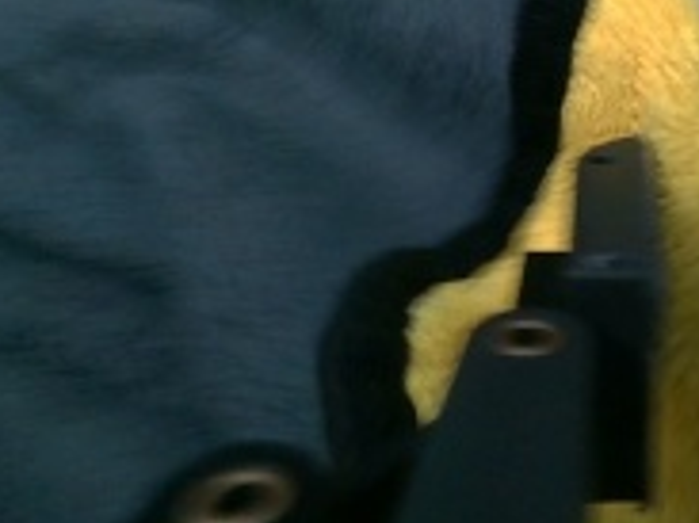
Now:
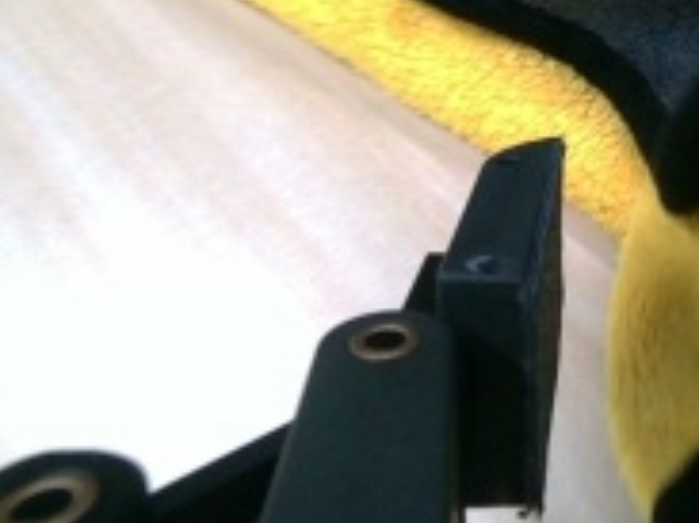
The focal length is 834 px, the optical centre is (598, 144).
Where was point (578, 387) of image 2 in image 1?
out of view
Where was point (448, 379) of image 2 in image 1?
on the gripper
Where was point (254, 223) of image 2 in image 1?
out of view
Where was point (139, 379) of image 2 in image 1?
out of view
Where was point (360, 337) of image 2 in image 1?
on the gripper
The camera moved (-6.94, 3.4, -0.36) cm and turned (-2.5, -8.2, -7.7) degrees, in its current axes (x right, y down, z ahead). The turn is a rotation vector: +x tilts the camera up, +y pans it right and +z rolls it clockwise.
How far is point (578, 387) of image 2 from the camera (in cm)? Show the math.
Match in image 1: out of view, so can't triangulate
Depth by eye ≈ 13.8 cm
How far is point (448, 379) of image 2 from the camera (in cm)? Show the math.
Match in image 1: it moves with the camera, so can't triangulate
Depth by eye ≈ 6.4 cm
